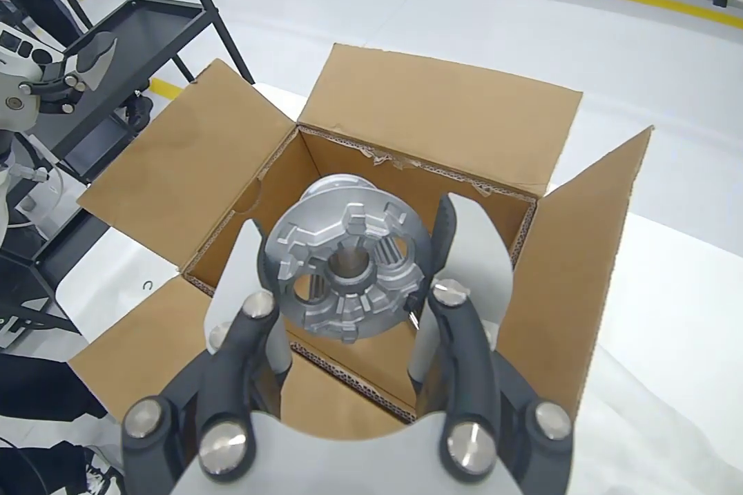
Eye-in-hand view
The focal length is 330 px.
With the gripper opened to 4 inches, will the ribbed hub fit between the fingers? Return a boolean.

true

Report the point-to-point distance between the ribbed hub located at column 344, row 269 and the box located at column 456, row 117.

approximately 11.6 inches

